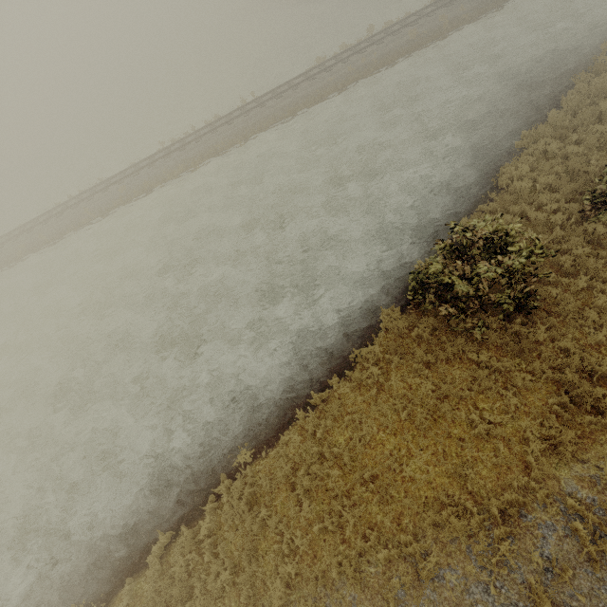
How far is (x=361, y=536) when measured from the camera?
6.70 meters

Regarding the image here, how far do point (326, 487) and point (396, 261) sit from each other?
7651 mm

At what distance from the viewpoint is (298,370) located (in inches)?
388

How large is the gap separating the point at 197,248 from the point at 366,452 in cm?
1335

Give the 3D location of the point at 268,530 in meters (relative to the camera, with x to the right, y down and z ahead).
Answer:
(-0.81, 5.28, 7.06)

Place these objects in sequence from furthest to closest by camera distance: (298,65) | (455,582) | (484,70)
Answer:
(298,65) > (484,70) > (455,582)

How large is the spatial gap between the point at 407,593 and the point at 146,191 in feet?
86.7

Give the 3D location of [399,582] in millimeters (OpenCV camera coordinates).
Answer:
(1896, 5500, 5977)

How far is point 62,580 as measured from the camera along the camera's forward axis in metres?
8.48

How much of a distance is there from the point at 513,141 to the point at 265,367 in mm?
13682

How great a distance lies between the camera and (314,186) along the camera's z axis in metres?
16.2

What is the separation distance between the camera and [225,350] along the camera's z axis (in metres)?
11.6

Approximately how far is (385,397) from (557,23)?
24146mm

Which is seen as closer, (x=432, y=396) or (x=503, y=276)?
(x=503, y=276)

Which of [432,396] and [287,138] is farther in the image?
[287,138]

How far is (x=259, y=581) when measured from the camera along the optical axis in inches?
269

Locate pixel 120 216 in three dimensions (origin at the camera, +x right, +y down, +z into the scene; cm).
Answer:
(-1395, -663, 2319)

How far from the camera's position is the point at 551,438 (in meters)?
6.62

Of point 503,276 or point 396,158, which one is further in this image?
point 396,158

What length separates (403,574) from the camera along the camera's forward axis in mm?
6051

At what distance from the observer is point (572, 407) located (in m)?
6.64

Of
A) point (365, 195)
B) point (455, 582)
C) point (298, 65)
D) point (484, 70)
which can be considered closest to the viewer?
point (455, 582)
